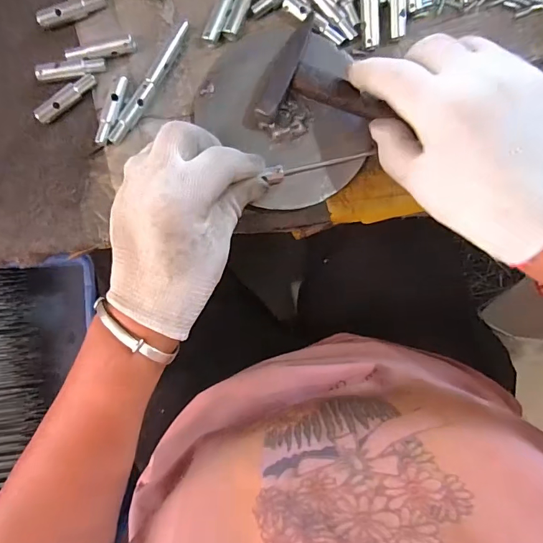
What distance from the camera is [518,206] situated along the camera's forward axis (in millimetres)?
223

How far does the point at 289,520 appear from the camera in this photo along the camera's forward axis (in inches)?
8.19

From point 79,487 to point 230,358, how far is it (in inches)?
8.82

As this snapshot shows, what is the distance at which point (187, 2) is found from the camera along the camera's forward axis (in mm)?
306

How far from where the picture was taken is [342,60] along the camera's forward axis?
296mm

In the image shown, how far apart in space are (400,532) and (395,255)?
29.6 centimetres

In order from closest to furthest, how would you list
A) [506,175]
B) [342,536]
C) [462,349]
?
1. [342,536]
2. [506,175]
3. [462,349]

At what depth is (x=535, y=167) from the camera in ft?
0.728

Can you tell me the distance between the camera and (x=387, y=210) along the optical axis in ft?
1.010

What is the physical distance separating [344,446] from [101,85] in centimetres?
30.3

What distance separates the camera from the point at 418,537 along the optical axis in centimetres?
20.0

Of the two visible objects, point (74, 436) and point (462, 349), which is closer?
point (74, 436)

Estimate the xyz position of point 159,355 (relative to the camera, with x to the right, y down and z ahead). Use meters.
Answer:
(-0.073, 0.055, 0.259)

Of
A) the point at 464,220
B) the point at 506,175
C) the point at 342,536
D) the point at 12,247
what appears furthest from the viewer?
the point at 12,247

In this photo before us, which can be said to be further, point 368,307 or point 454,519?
point 368,307

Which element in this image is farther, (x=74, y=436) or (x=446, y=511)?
(x=74, y=436)

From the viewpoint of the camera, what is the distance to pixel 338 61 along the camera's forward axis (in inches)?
11.65

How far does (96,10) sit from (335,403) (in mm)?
340

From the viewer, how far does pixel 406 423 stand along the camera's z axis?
0.844 feet

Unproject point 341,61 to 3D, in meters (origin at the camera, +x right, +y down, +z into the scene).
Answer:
(0.049, -0.148, 0.296)

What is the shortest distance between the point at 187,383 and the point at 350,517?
27.0cm

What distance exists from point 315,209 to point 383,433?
162mm

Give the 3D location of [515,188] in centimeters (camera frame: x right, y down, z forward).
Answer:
(12.7, -4.3, 22.2)
